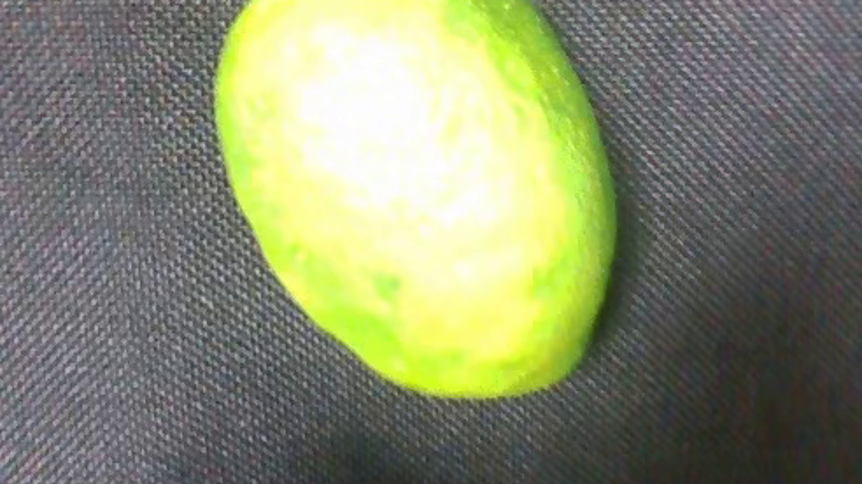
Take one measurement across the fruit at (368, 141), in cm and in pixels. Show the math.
True size: about 7.1 cm
Edges: (216, 90), (613, 225)
Size in the image = sqrt((613 - 216)^2 + (225 - 90)^2) = 419 px
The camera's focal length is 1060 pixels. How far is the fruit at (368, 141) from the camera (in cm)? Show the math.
Depth = focal length * true size / size in the image = 1060 * 7.1 / 419 = 18.0 cm
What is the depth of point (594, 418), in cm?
24.6
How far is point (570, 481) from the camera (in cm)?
24.8
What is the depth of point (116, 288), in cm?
22.7
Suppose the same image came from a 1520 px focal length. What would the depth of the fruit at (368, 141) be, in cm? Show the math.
Depth = focal length * true size / size in the image = 1520 * 7.1 / 419 = 25.8 cm
